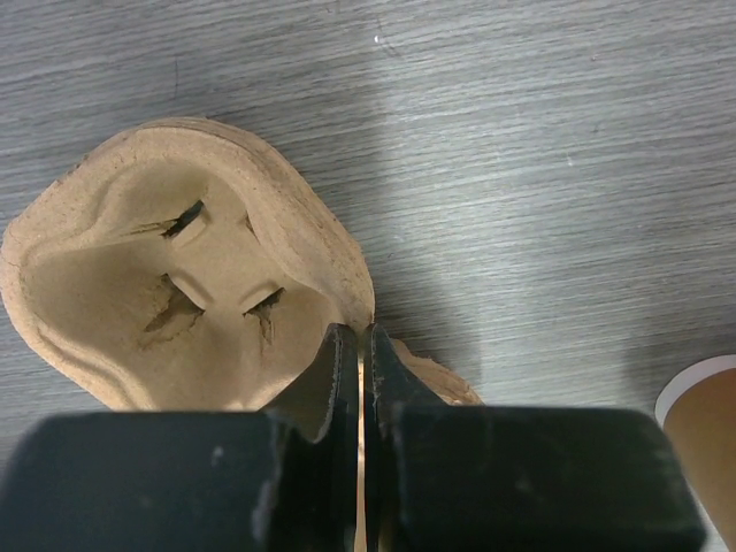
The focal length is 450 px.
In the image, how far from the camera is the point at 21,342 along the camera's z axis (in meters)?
0.22

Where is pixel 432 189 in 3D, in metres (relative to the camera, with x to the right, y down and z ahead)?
(0.026, -0.037, 0.185)

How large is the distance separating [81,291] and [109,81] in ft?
0.26

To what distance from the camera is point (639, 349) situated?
0.739 feet

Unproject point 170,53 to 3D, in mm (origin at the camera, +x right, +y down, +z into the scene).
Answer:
(-71, -81, 161)

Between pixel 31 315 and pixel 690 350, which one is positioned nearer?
pixel 31 315

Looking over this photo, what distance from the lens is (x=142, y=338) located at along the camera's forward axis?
0.515ft

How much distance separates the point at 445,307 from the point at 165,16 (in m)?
0.16

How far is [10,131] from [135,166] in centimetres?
8.9

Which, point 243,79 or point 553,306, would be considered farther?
point 553,306

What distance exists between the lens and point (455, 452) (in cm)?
3.2

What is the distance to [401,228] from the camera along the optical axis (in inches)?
7.62

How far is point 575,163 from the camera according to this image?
0.18m

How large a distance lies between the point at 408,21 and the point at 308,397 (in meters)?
0.14

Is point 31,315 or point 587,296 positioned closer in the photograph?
point 31,315

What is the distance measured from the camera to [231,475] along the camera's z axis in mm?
31

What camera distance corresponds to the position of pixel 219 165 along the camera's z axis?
0.420 feet

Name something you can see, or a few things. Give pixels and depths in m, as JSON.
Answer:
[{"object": "pulp carrier", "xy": [151, 265], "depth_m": 0.166}]
